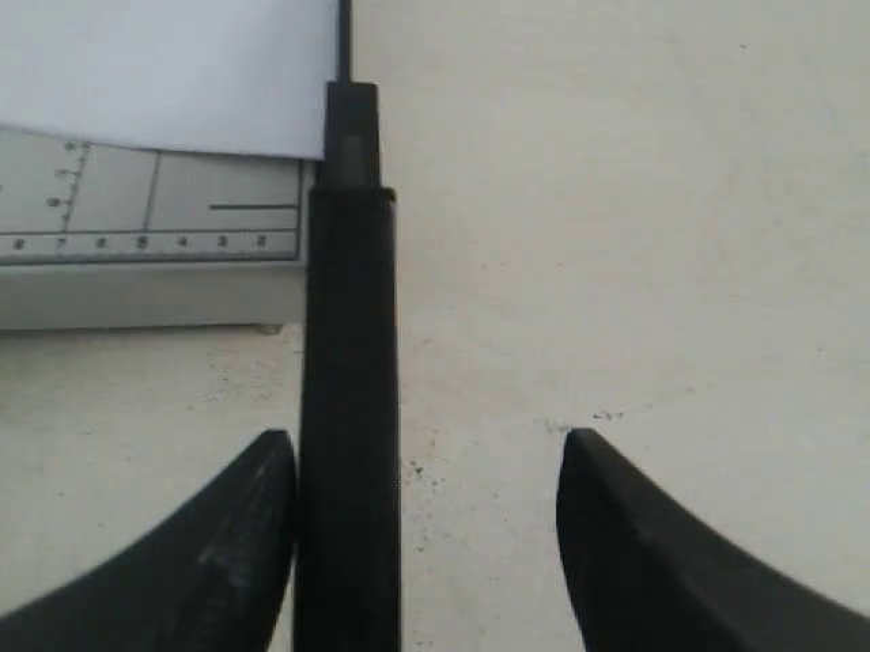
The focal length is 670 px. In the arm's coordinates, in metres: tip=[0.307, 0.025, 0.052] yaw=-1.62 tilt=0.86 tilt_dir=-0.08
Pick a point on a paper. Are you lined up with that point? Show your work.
Paper: at (188, 75)
Where the gripper would land, going straight down: (416, 535)
Offset right in the image ~ -0.071 m
Offset up in the image ~ 0.126 m
Image right, in the arm's axes = (cos(yaw), sin(yaw)) = (cos(-1.62), sin(-1.62)) = (-0.049, -0.999)
Image up, in the arm's axes = (-sin(yaw), cos(yaw)) = (0.999, -0.049)
Move = offset right * image right + offset up * image up = -0.071 * (-0.049, -0.999) + 0.126 * (0.999, -0.049) = (0.129, 0.065) m
New position = tip + move = (0.307, 0.025) + (0.129, 0.065) = (0.436, 0.090) m
Length of the move = sqrt(0.129**2 + 0.065**2) = 0.144 m
Lined up (within 0.02 m)? 0.144 >= 0.02, so no
